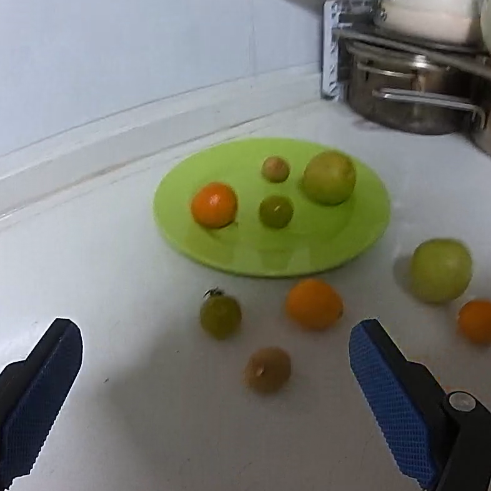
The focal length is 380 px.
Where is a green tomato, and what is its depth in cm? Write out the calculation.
Position in the image: (220, 315)
Edge pixels: (213, 338), (227, 295)
Size in the image = sqrt((227 - 213)^2 + (338 - 295)^2) = 45 px
True size: about 3.0 cm
Distance = focal length * true size / size in the image = 380 * 3.0 / 45 = 25.3 cm
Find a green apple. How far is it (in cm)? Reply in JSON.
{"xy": [440, 269], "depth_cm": 23.0}
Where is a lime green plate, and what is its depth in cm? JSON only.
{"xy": [362, 225], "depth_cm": 30.9}
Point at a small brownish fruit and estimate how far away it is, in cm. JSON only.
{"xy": [268, 368], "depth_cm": 20.3}
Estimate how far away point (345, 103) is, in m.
0.578
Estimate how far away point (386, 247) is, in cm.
30.4
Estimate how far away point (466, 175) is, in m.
0.388
